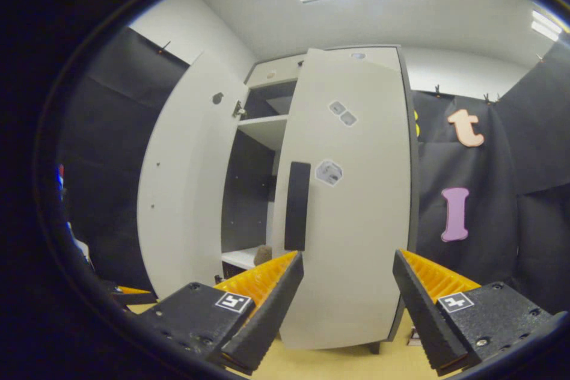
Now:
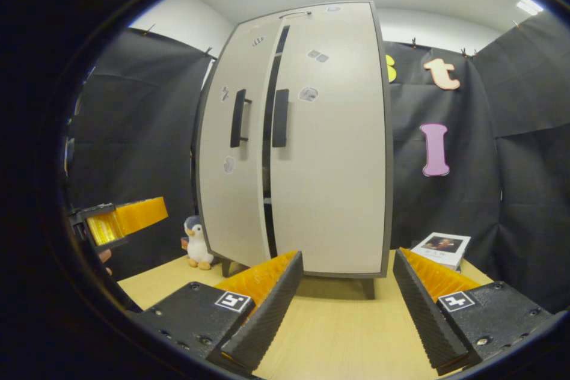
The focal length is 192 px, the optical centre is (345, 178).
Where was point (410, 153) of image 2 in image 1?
[430, 220]
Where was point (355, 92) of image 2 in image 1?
[381, 179]
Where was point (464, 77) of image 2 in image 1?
[487, 129]
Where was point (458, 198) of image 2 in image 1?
[474, 261]
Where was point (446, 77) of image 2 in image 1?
[470, 132]
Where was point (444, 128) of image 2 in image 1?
[465, 191]
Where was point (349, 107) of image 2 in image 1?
[373, 198]
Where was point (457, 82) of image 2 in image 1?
[481, 137]
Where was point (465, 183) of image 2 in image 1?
[483, 245]
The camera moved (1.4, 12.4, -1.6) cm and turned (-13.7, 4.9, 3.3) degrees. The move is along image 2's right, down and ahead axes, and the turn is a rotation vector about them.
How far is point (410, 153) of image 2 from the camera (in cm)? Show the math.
Same point in image 1: (430, 220)
Lens distortion: too large to triangulate
Estimated depth ~ 87.9 cm
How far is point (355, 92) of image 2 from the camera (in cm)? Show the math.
Same point in image 1: (381, 179)
Lens distortion: too large to triangulate
Estimated depth ~ 38.1 cm
